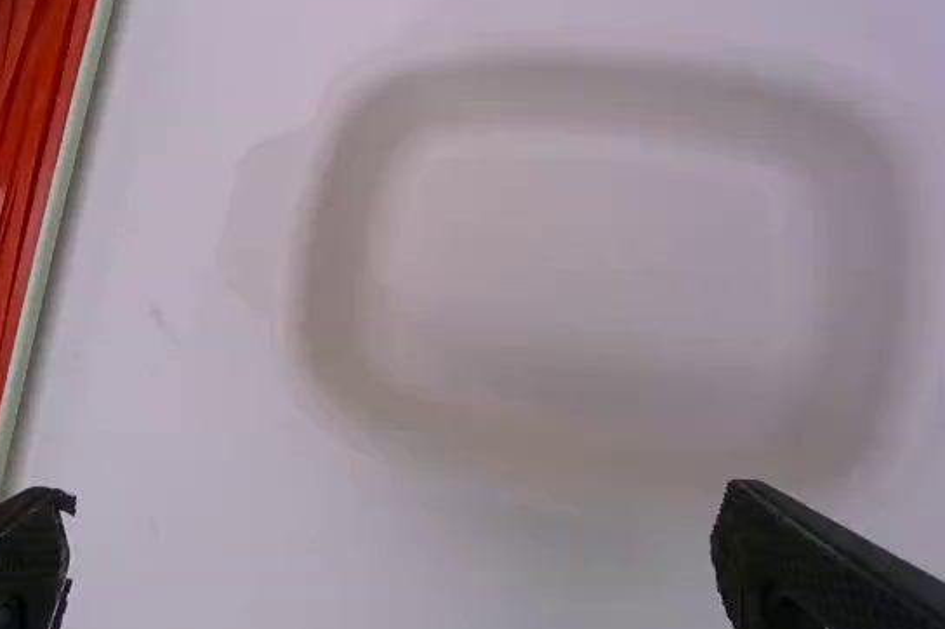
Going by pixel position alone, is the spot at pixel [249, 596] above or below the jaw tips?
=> below
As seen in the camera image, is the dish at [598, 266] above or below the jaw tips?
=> above
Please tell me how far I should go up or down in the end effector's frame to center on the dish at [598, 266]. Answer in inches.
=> down 1.3
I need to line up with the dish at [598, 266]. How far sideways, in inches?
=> right 2.9
